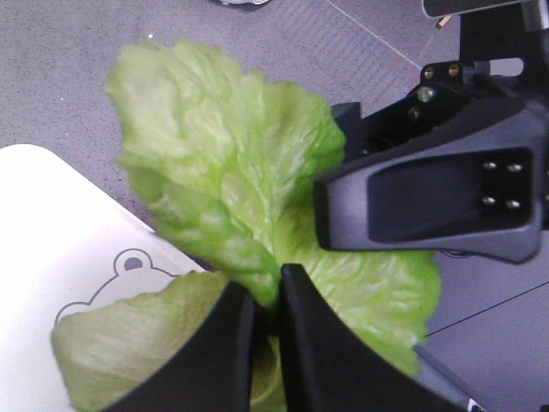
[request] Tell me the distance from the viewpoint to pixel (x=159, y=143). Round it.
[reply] 11 centimeters
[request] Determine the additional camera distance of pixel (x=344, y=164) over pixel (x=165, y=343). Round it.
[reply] 2 centimeters
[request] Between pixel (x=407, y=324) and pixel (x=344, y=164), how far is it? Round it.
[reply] 6 centimeters
